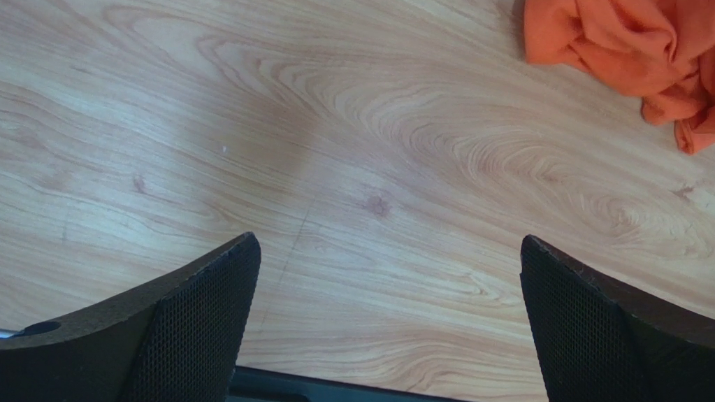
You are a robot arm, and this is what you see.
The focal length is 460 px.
Verify: the spot at pixel 654,207 has smaller depth from the camera than the spot at pixel 260,214. Answer yes or no.
No
what depth is the orange shirt near 693,25 at
[centimetres]
27.8 cm
Measure the orange shirt near 693,25 to the spot at pixel 544,189, straight line. [centimetres]
14.4 cm
